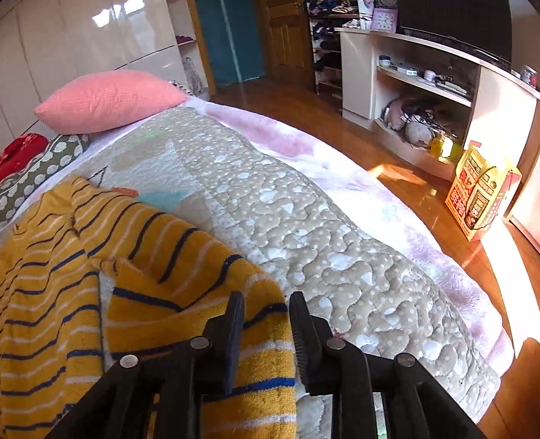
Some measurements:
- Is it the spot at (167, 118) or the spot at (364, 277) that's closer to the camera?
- Weighing the spot at (167, 118) against the spot at (364, 277) for camera distance, the nearer is the spot at (364, 277).
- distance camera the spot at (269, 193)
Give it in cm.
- The depth of the spot at (269, 193) is 23.0 cm.
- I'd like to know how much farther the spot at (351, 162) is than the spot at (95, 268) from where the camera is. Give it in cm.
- Relative to the camera, the spot at (351, 162) is deeper than the spot at (95, 268) by 10.8 cm.
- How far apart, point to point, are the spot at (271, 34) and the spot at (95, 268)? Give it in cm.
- The spot at (95, 268) lies at a distance from the spot at (271, 34) of about 300.9 cm.
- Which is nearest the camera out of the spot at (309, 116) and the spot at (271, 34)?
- Checking the spot at (309, 116) against the spot at (271, 34), the one with less depth is the spot at (309, 116).
